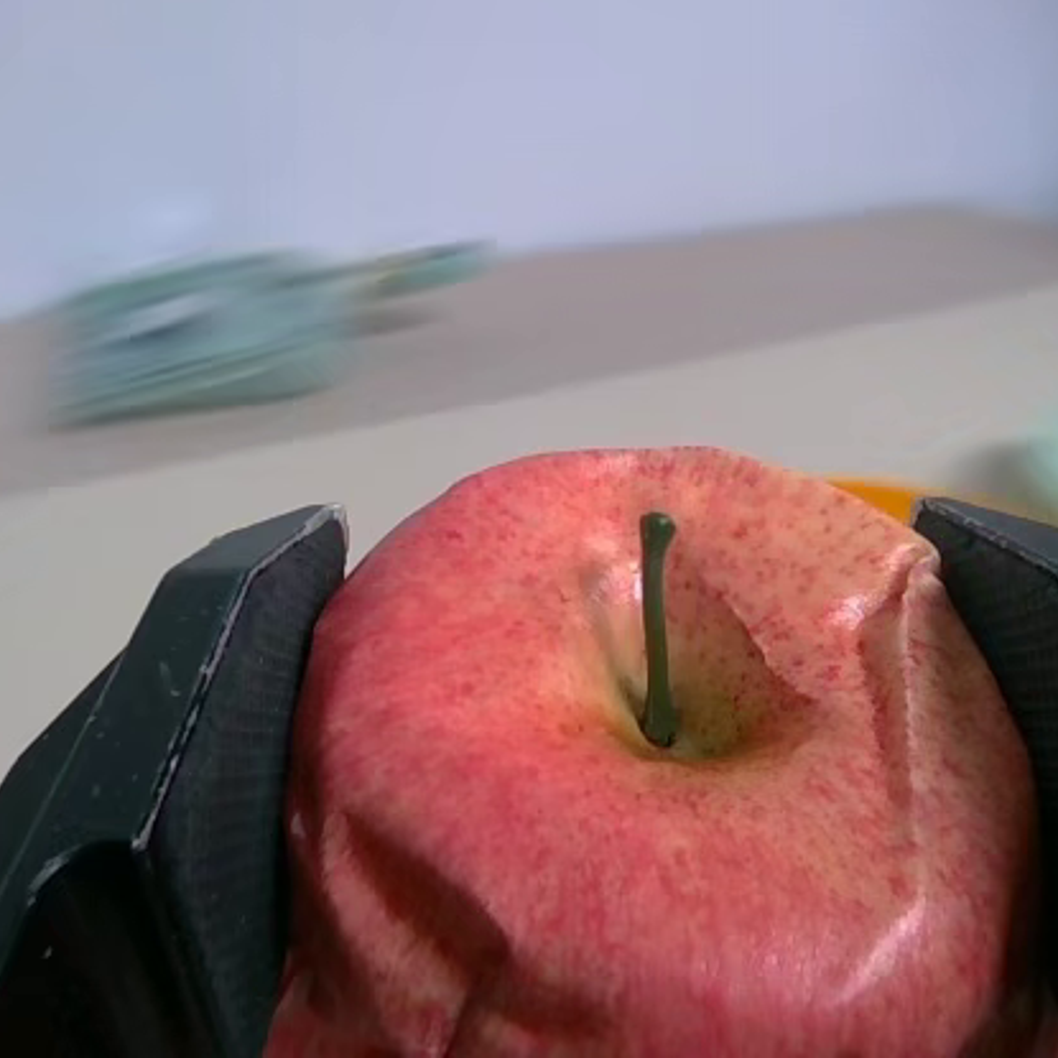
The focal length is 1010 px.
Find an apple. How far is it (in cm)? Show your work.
Position in the image: (636, 791)
Edges: (294, 753), (1023, 753)
Span in pixels = 1023 - 294 = 729 px
Physical span ≈ 5.4 cm
Distance = focal length * physical span / span in pixels = 1010 * 5.4 / 729 = 7.5 cm
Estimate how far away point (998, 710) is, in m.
0.078
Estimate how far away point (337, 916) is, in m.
0.066
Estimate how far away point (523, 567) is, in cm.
8.6
